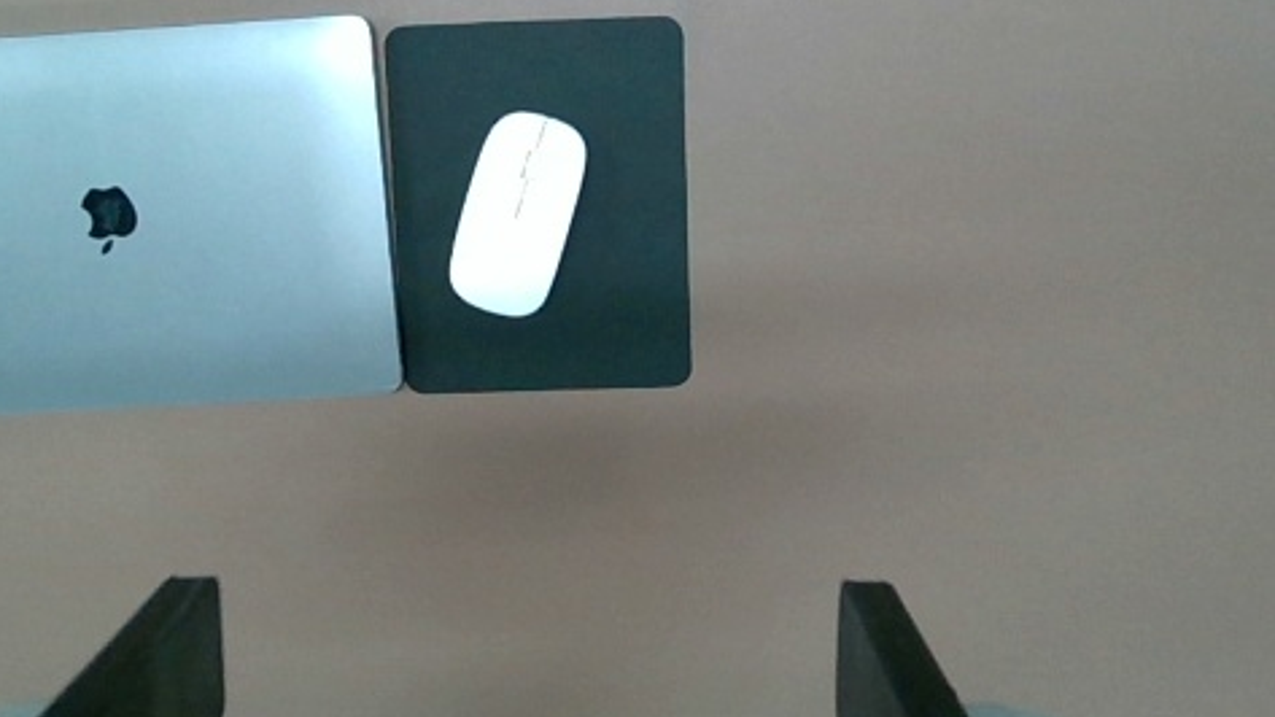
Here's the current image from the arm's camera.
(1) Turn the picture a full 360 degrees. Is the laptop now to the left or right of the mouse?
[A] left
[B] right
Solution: [A] left
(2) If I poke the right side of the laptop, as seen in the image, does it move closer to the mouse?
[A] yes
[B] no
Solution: [B] no
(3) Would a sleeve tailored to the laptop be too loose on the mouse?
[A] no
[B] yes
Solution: [B] yes
